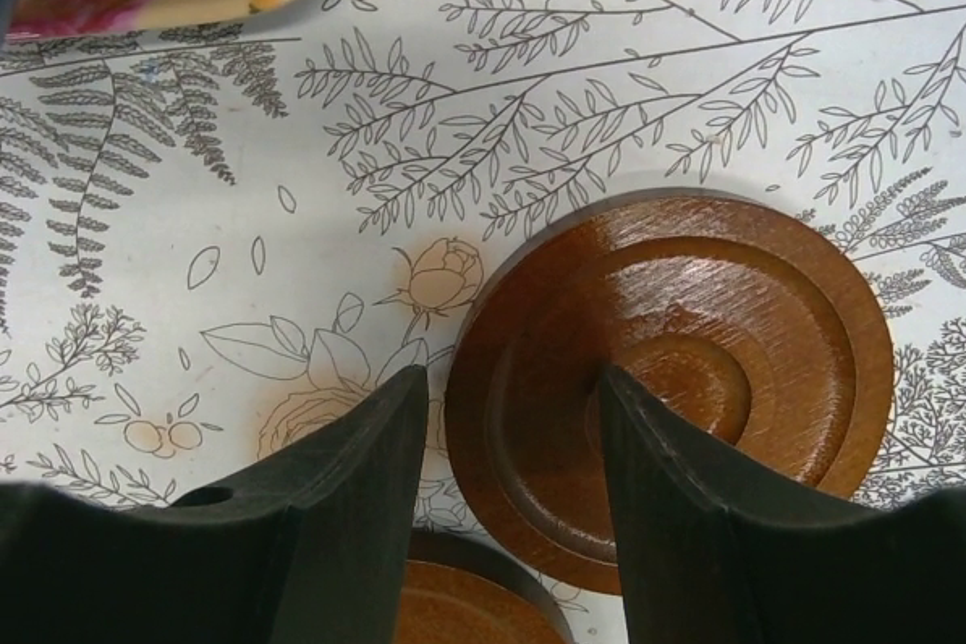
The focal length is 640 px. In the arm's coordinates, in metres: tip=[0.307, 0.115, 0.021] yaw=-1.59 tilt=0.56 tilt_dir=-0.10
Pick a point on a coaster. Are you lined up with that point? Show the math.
Coaster: pixel (741, 317)
Spot straight below the gripper: (512, 379)
Gap right in the image ≈ 0.053 m
Gap up in the image ≈ 0.015 m
Image right, in the arm's axes = (cos(yaw), sin(yaw)) = (cos(-1.59), sin(-1.59)) = (-0.019, -1.000)
Image up, in the arm's axes = (-sin(yaw), cos(yaw)) = (1.000, -0.019)
Move = gap right × image right + gap up × image up = 0.053 × (-0.019, -1.000) + 0.015 × (1.000, -0.019) = (0.014, -0.053) m
New position = tip + move = (0.307, 0.115) + (0.014, -0.053) = (0.321, 0.062) m
Length of the move = √(0.014² + (-0.053)²) = 0.055 m
Lined up (within 0.02 m)? 0.055 ≥ 0.02, so no
